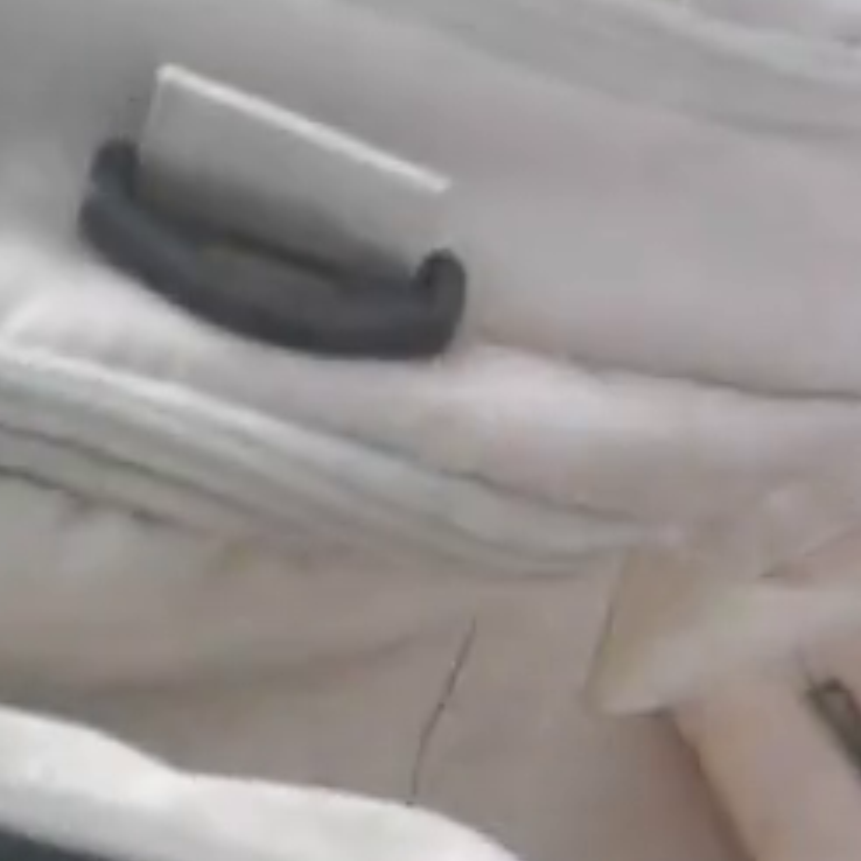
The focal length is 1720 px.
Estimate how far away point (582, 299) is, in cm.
24.6
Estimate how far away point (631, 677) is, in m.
0.343
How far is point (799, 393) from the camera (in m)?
0.269
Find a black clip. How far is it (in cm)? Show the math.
Position in the image: (267, 292)
Edge pixels: (85, 203), (452, 331)
Size in pixels = sqrt((452 - 85)^2 + (331 - 203)^2) = 389 px
Actual size: about 4.8 cm
Depth = focal length * actual size / size in pixels = 1720 * 4.8 / 389 = 21.2 cm
